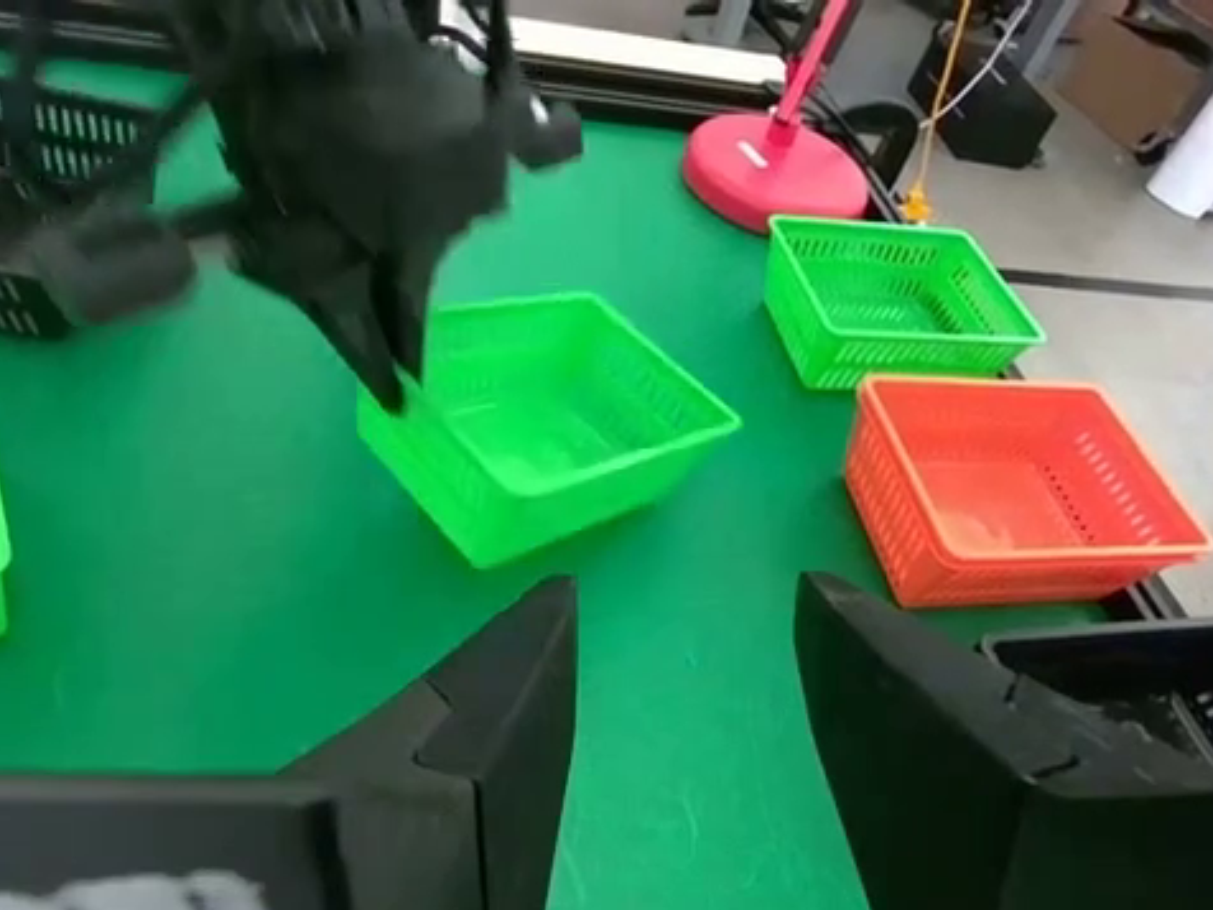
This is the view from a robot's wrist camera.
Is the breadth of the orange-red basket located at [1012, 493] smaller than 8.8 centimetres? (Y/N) N
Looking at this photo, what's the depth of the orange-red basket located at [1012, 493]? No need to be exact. 47 centimetres
